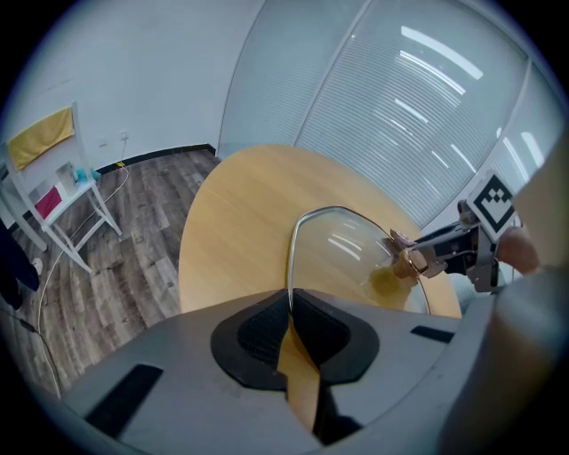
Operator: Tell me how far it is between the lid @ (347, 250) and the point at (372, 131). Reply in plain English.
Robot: 0.828 metres or so.
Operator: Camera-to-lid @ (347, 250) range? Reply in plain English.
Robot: 0.178 metres.
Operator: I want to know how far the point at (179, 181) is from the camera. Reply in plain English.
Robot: Maybe 1.061 metres.
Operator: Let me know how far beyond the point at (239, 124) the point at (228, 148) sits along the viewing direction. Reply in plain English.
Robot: By about 0.231 metres.
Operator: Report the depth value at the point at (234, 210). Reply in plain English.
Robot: Approximately 0.157 metres.
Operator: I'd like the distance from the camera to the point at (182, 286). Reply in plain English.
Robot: Roughly 0.084 metres from the viewpoint.
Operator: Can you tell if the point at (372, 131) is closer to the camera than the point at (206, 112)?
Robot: Yep
